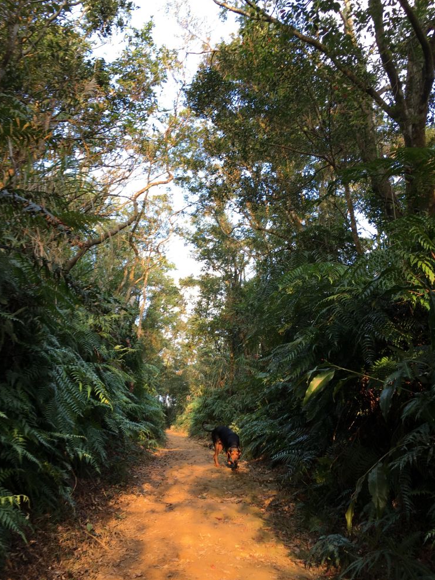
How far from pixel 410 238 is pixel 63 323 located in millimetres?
3401

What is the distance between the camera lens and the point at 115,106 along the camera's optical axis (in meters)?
6.90

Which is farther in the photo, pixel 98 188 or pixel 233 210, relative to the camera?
pixel 233 210

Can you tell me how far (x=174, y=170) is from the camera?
11.4 m

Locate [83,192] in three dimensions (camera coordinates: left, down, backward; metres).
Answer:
(1.31, -0.95, -3.47)

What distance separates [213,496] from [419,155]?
16.0 feet

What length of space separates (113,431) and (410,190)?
497cm

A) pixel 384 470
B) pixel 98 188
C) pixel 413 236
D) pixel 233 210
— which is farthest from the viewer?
pixel 233 210

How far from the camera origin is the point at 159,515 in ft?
14.2

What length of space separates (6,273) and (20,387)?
988mm

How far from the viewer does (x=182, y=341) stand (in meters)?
28.2

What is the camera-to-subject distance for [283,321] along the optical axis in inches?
213

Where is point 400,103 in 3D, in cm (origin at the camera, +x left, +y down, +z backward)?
(-252, -257, -489)

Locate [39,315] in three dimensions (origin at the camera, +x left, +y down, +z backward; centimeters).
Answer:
(166, 24, -331)

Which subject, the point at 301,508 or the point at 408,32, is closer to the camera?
the point at 301,508

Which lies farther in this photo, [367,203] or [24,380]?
[367,203]

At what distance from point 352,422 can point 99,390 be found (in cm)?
288

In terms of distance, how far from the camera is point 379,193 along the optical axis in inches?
237

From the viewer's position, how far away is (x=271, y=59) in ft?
20.9

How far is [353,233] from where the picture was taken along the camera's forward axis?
6309mm

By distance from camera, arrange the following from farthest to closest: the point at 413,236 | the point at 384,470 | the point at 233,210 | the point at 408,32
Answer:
the point at 233,210 → the point at 408,32 → the point at 413,236 → the point at 384,470

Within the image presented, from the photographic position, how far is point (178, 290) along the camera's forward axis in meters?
22.3

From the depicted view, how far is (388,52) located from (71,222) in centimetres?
483
